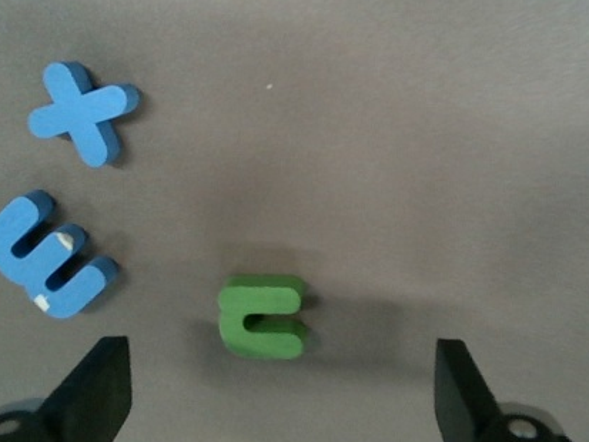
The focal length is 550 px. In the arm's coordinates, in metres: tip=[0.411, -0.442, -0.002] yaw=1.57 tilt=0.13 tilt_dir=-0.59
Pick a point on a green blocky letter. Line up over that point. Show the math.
Green blocky letter: pixel (250, 297)
Spot straight below the gripper: (285, 361)
Offset right in the picture ≈ -0.008 m
Offset up in the picture ≈ 0.025 m
Picture right, in the arm's axes = (cos(yaw), sin(yaw)) = (cos(1.57), sin(1.57)) = (0.001, 1.000)
Picture up, in the arm's axes = (-sin(yaw), cos(yaw)) = (-1.000, 0.001)
Move = offset right × picture right + offset up × picture up = -0.008 × (0.001, 1.000) + 0.025 × (-1.000, 0.001) = (-0.025, -0.008) m
New position = tip + move = (0.411, -0.442) + (-0.025, -0.008) = (0.386, -0.450) m
Distance to move = √((-0.025)² + (-0.008)²) = 0.026 m
Already lined up (within 0.02 m)? 0.026 ≥ 0.02, so no
